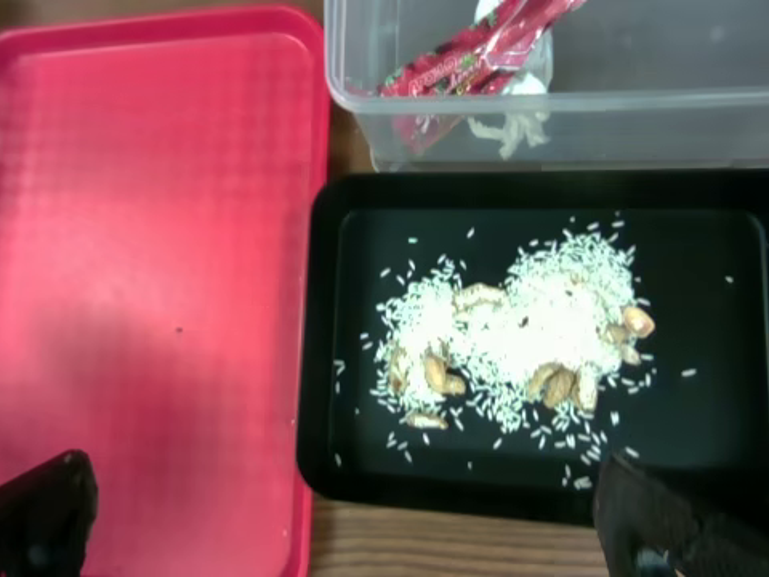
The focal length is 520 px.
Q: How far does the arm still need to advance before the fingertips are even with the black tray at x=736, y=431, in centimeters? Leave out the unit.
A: 15.5
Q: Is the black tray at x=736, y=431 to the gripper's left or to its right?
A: right
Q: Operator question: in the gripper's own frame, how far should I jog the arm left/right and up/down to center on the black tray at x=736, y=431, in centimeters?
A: right: 21.6, then down: 12.0
